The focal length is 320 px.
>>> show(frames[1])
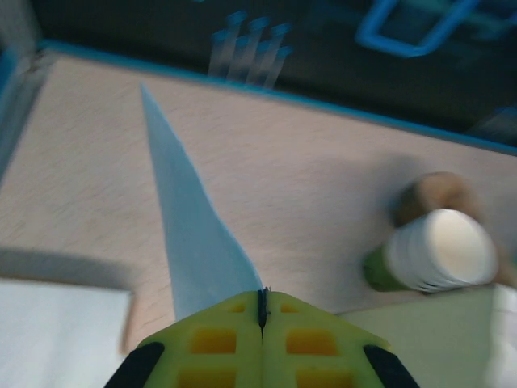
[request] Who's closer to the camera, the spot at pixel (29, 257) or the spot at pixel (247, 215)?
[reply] spot at pixel (29, 257)
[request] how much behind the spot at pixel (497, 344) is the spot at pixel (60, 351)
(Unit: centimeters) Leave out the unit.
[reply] 9.9
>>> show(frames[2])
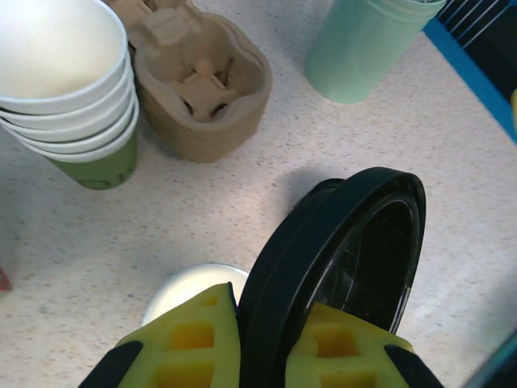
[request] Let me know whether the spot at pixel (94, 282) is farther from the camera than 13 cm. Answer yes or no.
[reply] yes
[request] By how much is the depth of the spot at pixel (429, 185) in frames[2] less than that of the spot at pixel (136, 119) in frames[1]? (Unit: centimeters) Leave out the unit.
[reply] 9.2
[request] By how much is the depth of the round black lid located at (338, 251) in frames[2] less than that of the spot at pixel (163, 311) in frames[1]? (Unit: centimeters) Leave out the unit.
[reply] 33.6
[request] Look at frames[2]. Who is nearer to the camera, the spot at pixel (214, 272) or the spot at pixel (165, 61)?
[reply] spot at pixel (214, 272)
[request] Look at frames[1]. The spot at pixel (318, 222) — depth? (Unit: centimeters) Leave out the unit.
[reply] 52.4
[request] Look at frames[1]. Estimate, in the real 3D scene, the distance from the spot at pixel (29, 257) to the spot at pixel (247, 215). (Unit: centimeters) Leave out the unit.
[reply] 29.2
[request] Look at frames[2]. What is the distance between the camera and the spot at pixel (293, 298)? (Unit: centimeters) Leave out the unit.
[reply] 6.4
